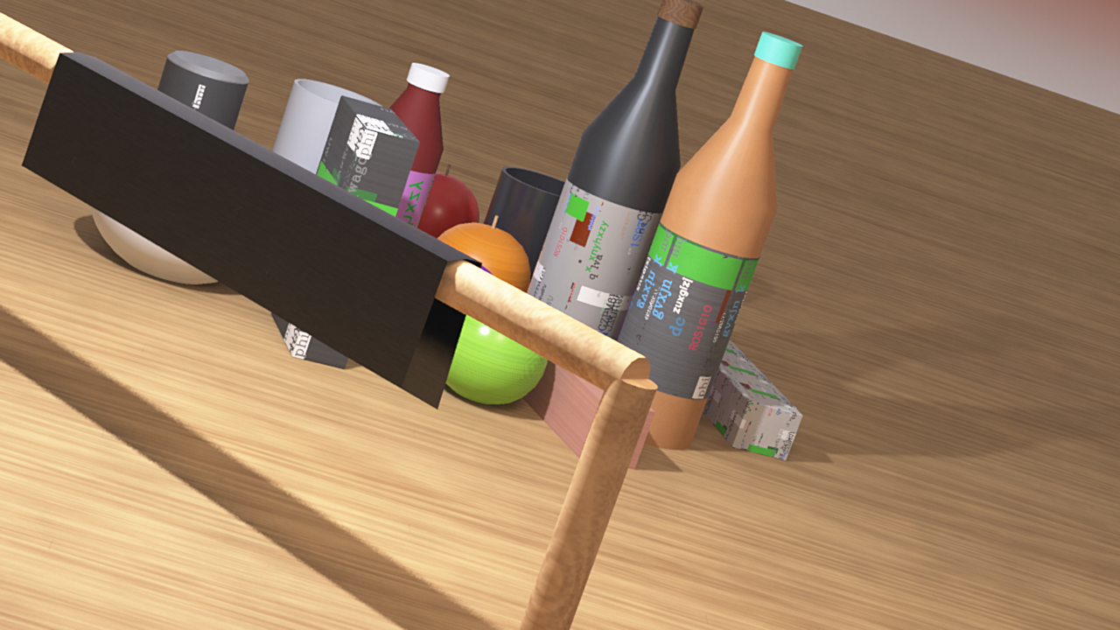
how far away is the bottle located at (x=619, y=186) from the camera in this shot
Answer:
1.72 m
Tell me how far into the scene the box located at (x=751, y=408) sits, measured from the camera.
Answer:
1.78 m
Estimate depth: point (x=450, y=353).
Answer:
1.23 m
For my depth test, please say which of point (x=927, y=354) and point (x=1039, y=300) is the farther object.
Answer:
point (x=1039, y=300)
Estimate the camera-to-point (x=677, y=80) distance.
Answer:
1.73 m
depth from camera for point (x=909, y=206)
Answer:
3.34 m
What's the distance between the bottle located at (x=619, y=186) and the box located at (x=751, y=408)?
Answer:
0.20 m
